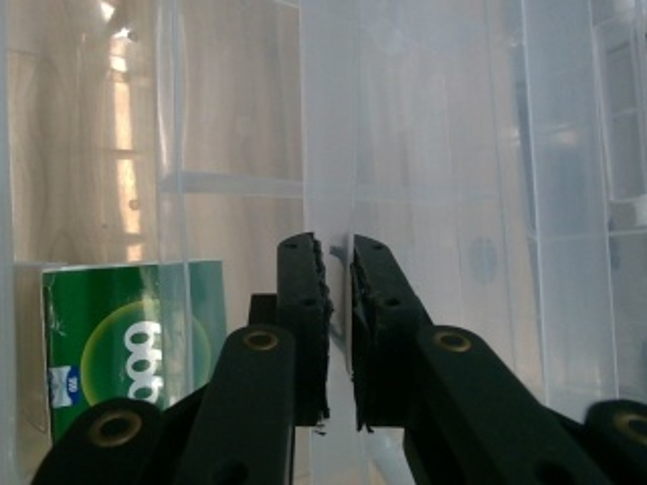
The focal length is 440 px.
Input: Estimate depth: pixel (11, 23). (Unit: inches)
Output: Roughly 8.9 in.
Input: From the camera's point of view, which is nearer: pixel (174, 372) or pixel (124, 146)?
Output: That's pixel (174, 372).
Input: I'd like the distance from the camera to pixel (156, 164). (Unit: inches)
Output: Estimated at 10.4 in.
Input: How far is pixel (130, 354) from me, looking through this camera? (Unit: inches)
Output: Pixel (130, 354) sits about 6.7 in away.
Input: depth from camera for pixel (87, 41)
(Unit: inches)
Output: Its depth is about 9.8 in.
